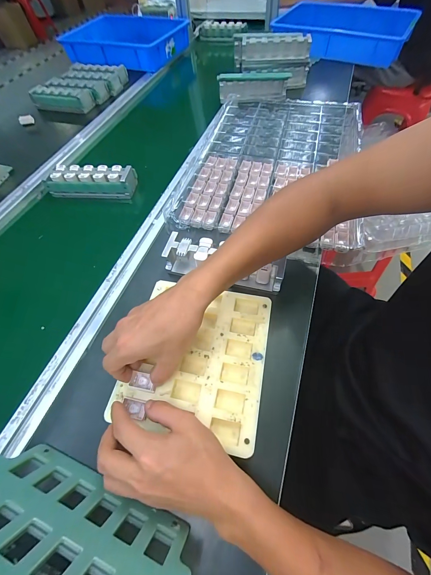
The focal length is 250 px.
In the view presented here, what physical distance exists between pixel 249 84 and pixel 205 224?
0.52m

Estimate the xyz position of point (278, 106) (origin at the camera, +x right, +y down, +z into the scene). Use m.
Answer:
(0.173, -0.496, 0.674)

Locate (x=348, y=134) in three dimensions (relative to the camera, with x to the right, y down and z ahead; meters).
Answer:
(0.323, -0.370, 0.595)

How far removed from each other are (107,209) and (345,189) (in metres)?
0.51

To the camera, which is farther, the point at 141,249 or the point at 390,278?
the point at 390,278

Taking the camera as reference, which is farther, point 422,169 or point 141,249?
point 141,249

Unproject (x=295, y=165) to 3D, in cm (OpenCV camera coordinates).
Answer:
(17.8, -27.3, 55.1)

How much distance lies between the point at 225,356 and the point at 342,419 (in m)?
0.20

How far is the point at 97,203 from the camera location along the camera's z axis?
578mm

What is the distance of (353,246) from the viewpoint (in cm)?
39.4

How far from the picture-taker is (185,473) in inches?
8.98

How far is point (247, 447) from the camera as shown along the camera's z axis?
0.28 meters

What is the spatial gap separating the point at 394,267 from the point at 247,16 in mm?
1380

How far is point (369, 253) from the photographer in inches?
27.54

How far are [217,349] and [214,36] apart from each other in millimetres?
1360

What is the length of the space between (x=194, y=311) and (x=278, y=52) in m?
0.85

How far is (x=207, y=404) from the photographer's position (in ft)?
0.98

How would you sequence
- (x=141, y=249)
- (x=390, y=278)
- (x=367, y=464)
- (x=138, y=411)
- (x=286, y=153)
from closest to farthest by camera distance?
(x=138, y=411)
(x=367, y=464)
(x=141, y=249)
(x=286, y=153)
(x=390, y=278)

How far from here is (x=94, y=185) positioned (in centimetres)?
54.1

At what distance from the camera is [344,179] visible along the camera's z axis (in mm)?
275

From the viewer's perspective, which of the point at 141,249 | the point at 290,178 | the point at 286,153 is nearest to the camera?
the point at 141,249

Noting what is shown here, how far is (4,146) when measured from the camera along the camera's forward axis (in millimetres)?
774

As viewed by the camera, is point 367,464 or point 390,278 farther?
point 390,278
